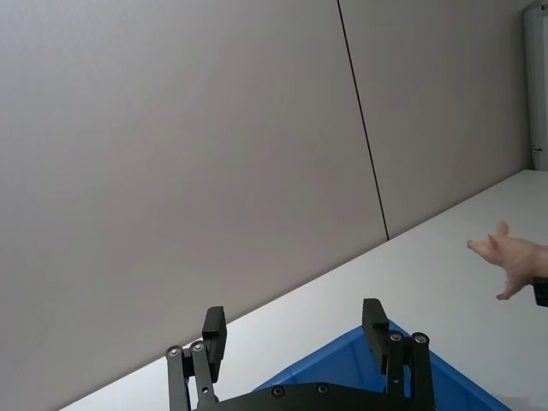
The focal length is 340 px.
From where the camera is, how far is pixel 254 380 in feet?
1.445

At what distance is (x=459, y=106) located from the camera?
69.0 cm

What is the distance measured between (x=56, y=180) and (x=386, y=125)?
547 mm

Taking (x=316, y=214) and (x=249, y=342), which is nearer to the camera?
(x=249, y=342)

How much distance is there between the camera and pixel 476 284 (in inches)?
19.44

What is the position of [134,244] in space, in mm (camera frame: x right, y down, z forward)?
(-208, 65, 495)

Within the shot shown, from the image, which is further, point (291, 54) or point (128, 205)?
point (291, 54)

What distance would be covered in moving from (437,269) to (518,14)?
1.887 ft

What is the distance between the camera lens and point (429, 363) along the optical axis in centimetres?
14.1

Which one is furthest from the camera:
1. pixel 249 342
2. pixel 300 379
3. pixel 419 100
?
pixel 419 100

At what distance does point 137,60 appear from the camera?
457mm

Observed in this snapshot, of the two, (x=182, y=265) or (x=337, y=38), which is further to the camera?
(x=337, y=38)

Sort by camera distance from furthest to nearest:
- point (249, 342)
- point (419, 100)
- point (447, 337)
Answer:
point (419, 100) → point (249, 342) → point (447, 337)

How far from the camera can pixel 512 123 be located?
0.759m

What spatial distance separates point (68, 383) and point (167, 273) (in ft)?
0.685

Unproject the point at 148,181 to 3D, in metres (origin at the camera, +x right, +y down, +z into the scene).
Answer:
(-0.184, -0.027, 0.489)

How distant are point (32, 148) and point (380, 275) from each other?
0.549 metres

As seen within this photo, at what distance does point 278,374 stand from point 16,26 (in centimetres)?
50.2

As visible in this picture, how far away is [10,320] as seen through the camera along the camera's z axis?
0.448m

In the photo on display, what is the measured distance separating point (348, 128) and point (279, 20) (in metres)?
0.212

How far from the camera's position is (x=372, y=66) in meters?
0.599

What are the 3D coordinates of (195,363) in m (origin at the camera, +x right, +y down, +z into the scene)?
(-0.035, 0.071, 0.146)

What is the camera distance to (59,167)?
0.442 meters
